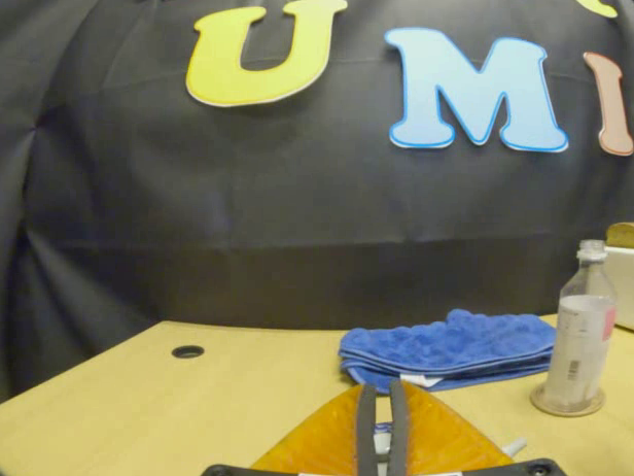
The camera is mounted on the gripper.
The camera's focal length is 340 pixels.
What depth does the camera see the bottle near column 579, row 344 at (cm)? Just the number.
22.2

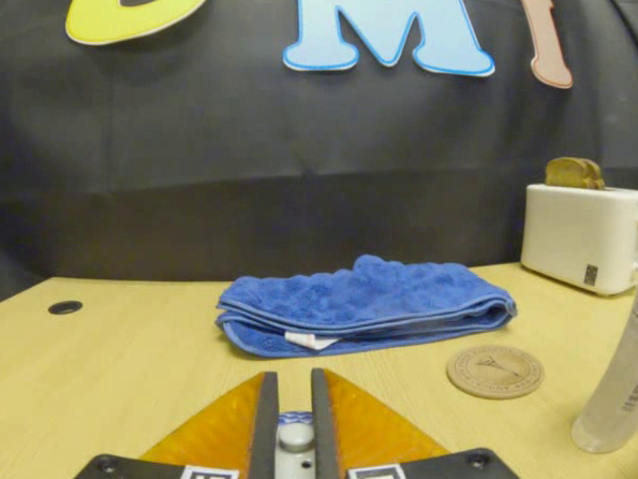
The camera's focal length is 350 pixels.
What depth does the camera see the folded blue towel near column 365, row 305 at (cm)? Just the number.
40.0

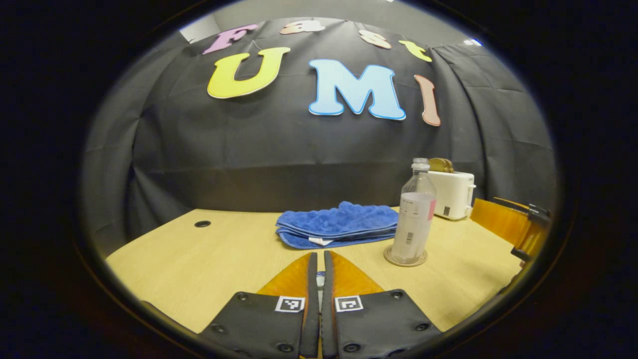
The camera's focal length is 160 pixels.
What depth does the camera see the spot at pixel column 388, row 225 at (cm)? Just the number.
35.4

